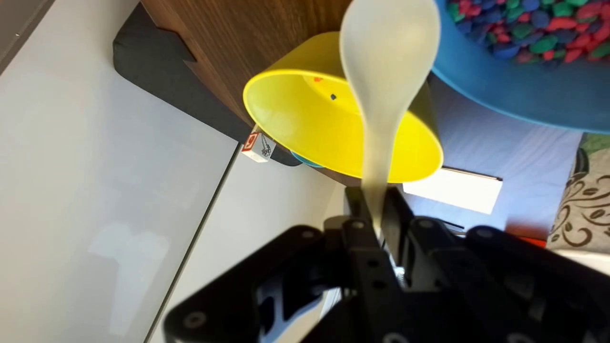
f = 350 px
how far away is the surface at column 209, row 125 from the camera in this shot
I need it in m.
Answer: ~1.68 metres
Checking: how far is the surface at column 316, row 185 from the surface at column 6, row 50? I need it in m.
Answer: ~1.48 metres
Camera distance of the surface at column 6, row 50? I need it in m.
Answer: ~1.43 metres
